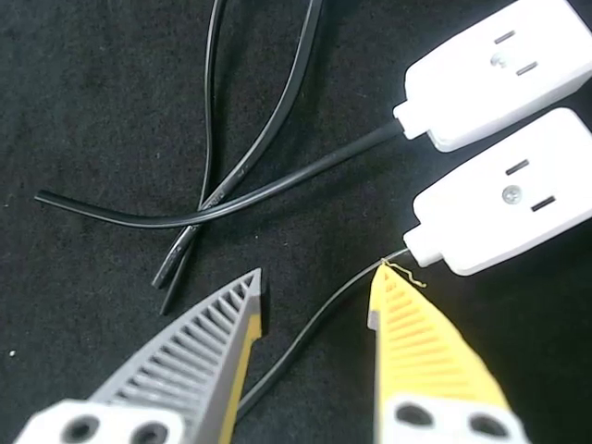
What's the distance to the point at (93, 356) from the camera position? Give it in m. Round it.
0.17
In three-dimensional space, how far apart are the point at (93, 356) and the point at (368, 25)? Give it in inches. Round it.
7
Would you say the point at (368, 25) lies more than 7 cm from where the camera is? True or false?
true
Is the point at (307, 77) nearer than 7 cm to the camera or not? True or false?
false
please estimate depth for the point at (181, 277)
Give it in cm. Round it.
16
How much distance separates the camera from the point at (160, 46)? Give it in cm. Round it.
18
